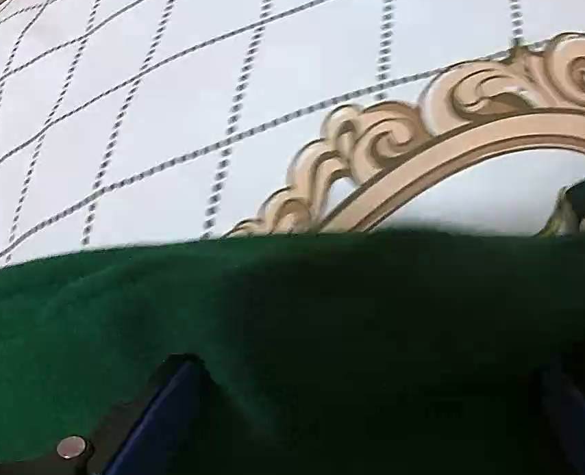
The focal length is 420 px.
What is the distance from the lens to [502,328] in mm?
97

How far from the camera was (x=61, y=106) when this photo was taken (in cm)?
21.0

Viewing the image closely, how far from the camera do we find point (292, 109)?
18.5 cm

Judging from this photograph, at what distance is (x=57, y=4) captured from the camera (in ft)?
0.791

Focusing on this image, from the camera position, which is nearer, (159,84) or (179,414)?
(179,414)

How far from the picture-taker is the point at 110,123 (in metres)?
0.199

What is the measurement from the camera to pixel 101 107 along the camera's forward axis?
204 millimetres

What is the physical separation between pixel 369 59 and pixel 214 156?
0.283 feet

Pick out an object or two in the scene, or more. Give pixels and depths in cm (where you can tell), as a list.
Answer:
- dark green fleece garment [364,320]
- white checked bed sheet [296,12]: 20.3 cm

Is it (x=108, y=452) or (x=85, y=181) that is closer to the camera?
(x=108, y=452)

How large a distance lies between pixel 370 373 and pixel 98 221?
143 millimetres

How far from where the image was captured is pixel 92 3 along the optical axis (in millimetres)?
234

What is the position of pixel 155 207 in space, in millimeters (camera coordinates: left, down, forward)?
(62, -13, 181)

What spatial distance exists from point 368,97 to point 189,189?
90 millimetres

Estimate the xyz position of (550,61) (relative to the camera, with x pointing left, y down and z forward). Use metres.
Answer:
(-0.124, -0.089, 0.166)

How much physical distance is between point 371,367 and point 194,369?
0.048 metres

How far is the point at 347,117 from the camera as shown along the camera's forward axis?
0.179m

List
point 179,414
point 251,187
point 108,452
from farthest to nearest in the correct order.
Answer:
point 251,187 → point 179,414 → point 108,452
